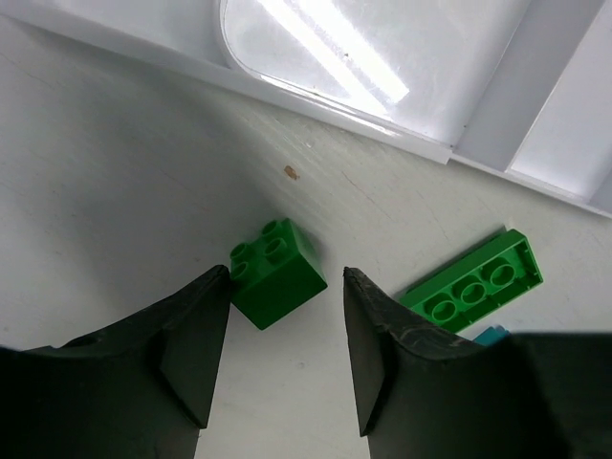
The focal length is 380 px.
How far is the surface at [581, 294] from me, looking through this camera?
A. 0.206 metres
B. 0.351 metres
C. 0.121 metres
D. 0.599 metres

A

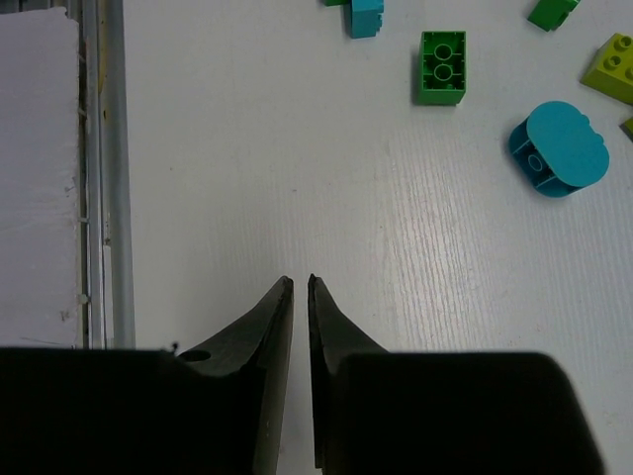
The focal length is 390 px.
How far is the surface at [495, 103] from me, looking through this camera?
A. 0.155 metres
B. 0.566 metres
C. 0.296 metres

C

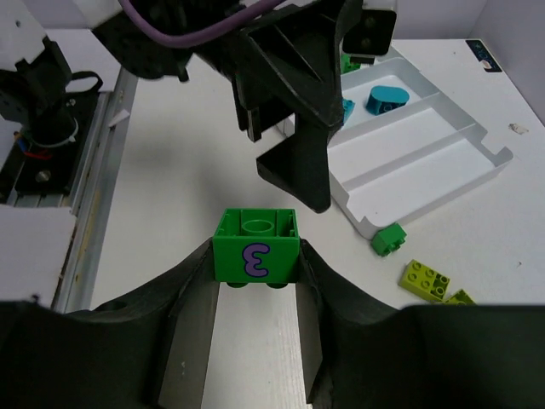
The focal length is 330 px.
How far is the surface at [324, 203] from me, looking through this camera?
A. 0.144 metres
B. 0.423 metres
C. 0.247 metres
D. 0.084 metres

C

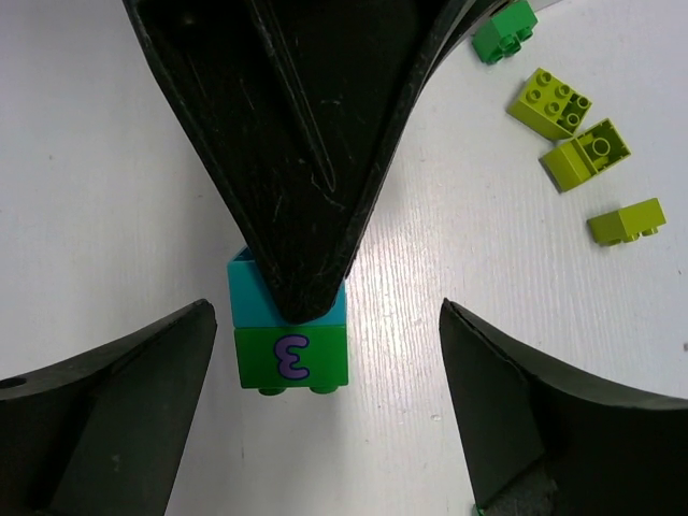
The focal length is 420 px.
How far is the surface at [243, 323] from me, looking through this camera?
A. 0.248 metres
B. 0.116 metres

B

